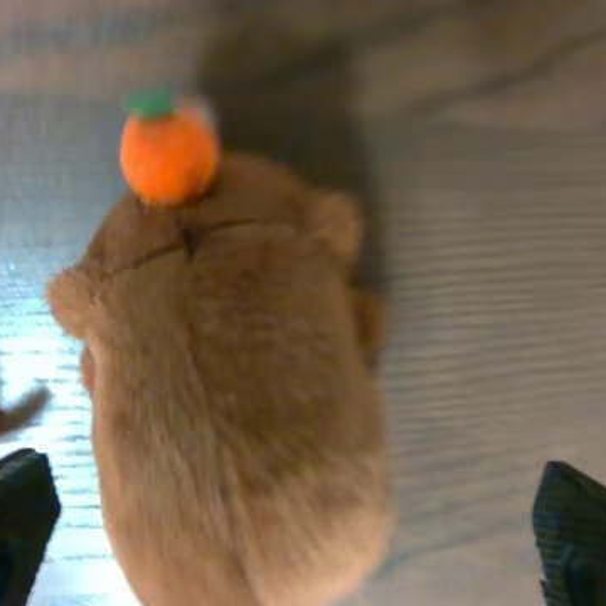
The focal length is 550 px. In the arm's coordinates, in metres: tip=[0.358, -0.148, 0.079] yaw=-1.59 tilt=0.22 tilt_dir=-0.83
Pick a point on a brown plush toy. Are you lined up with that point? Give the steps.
Brown plush toy: at (226, 322)
Spot straight below the gripper: (274, 455)
Offset right in the image ≈ -0.007 m
Offset up in the image ≈ 0.024 m
Image right, in the arm's axes = (cos(yaw), sin(yaw)) = (cos(-1.59), sin(-1.59)) = (-0.019, -1.000)
Image up, in the arm's axes = (-sin(yaw), cos(yaw)) = (1.000, -0.019)
Move = offset right * image right + offset up * image up = -0.007 * (-0.019, -1.000) + 0.024 * (1.000, -0.019) = (0.024, 0.007) m
Goal = tip + move = (0.358, -0.148) + (0.024, 0.007) = (0.382, -0.141) m
Distance to move = sqrt(0.024^2 + 0.007^2) = 0.025 m
Lined up (within 0.02 m)? 0.025 >= 0.02, so no
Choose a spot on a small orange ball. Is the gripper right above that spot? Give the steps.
Small orange ball: at (169, 148)
Spot straight below the gripper: (274, 455)
Offset right in the image ≈ -0.018 m
Offset up in the image ≈ 0.058 m
Image right, in the arm's axes = (cos(yaw), sin(yaw)) = (cos(-1.59), sin(-1.59)) = (-0.019, -1.000)
Image up, in the arm's axes = (-sin(yaw), cos(yaw)) = (1.000, -0.019)
Move = offset right * image right + offset up * image up = -0.018 * (-0.019, -1.000) + 0.058 * (1.000, -0.019) = (0.058, 0.017) m
Goal = tip + move = (0.358, -0.148) + (0.058, 0.017) = (0.416, -0.131) m
Distance to move = sqrt(0.058^2 + 0.017^2) = 0.060 m
Lined up (within 0.02 m)? 0.060 >= 0.02, so no
